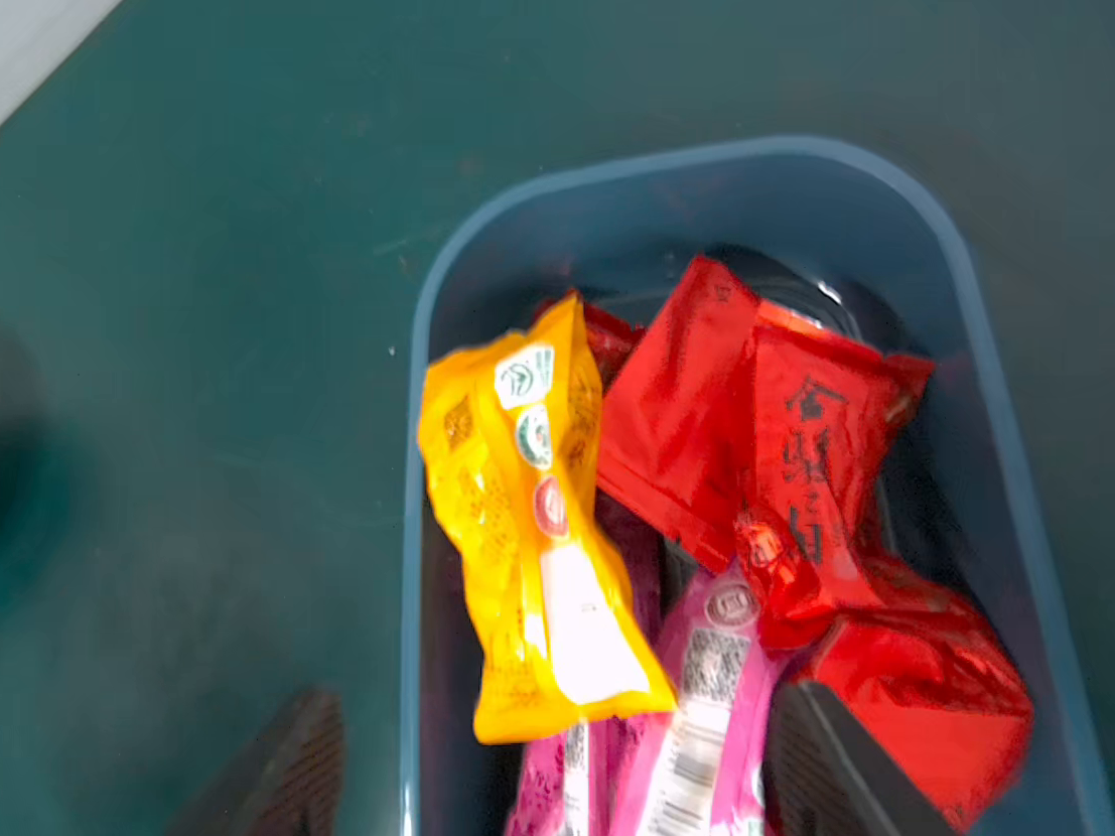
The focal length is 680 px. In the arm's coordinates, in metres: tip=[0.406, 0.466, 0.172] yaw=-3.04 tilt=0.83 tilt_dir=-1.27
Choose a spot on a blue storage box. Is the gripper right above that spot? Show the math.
Blue storage box: pixel (791, 196)
Going straight down, the gripper lands at: (602, 701)
Offset right in the picture ≈ 0.064 m
Offset up in the picture ≈ 0.143 m
Picture right, in the arm's axes = (cos(yaw), sin(yaw)) = (cos(-3.04), sin(-3.04)) = (-0.995, -0.101)
Picture up, in the arm's axes = (-sin(yaw), cos(yaw)) = (0.101, -0.995)
Move = offset right · picture right + offset up · picture up = 0.064 · (-0.995, -0.101) + 0.143 · (0.101, -0.995) = (-0.049, -0.149) m
Goal = tip + move = (0.406, 0.466) + (-0.049, -0.149) = (0.357, 0.317) m
Distance to move = √((-0.049)² + (-0.149)²) = 0.157 m
Lined up (within 0.02 m)? 0.157 ≥ 0.02, so no
